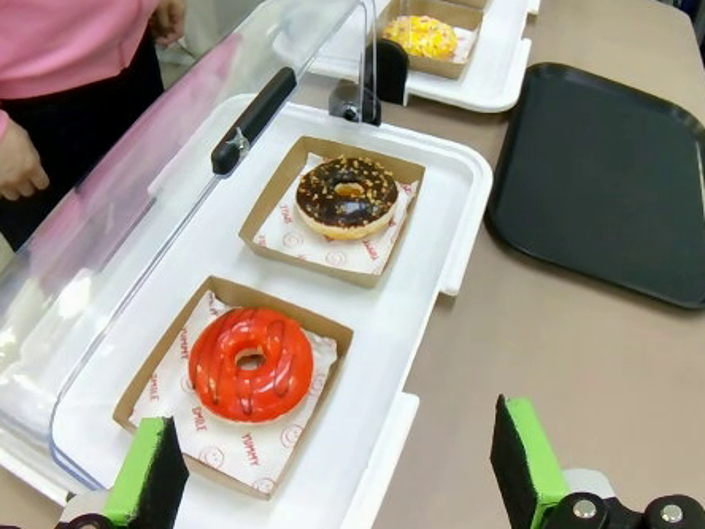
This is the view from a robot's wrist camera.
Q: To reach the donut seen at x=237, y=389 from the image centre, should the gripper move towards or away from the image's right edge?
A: Away from.
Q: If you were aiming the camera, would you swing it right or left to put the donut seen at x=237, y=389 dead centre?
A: Left.
